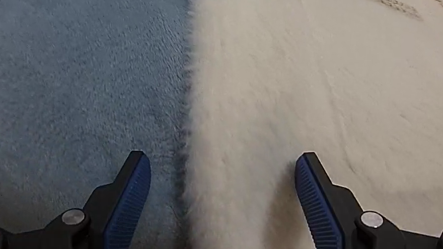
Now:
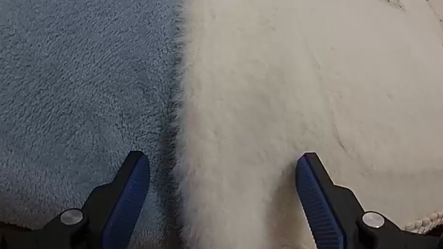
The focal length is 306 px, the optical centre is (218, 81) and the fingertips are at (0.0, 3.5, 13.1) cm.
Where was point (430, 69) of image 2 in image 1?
out of view
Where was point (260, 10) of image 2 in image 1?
[272, 32]
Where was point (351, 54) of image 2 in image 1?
[364, 71]
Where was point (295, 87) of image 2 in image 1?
[305, 112]
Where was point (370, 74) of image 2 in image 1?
[383, 91]
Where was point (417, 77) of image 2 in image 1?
[432, 90]
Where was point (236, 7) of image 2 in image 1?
[247, 30]
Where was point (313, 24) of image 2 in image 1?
[325, 42]
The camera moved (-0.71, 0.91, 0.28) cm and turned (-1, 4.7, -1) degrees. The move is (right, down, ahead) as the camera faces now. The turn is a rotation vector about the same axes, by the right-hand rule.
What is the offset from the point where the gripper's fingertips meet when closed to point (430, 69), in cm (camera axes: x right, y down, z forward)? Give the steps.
Same point in image 1: out of view, so can't triangulate
Depth: about 20.2 cm
Right of the camera: about 17.0 cm
Down from the camera: about -0.9 cm
Offset = (right, down, depth) - fingertips = (17.0, -0.9, 20.2) - (0.0, 3.5, 13.1) = (17.0, -4.4, 7.1) cm
Between the fingers? no
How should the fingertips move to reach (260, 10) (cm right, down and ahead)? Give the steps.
Same point in image 1: (272, 32)
Lens distortion: small
Corrected for the turn = (272, 32) rotated by (1, -4.7, 1) degrees = (247, 28)
Disparity in y = 28 - 10 = 18 px
Pixels from centre = 28 - 81 = -53 px
Depth = (focal length * move down - pixels from centre * move ahead) / disparity = (306 * 0.91 - (-53) * 0.28) / 18 = (278.46 - (-14.84)) / 18 = 293.3 / 18 = 16.3 cm
Right of the camera = (x - centre x) * depth / focal length = (260 - 218) * 16.3 / 306 = 2.2 cm
Down from the camera = (y - centre y) * depth / focal length = (10 - 81) * 16.3 / 306 = -3.8 cm
Offset = (right, down, depth) - fingertips = (2.2, -3.8, 16.3) - (0.0, 3.5, 13.1) = (2.2, -7.3, 3.2) cm
Between the fingers? no
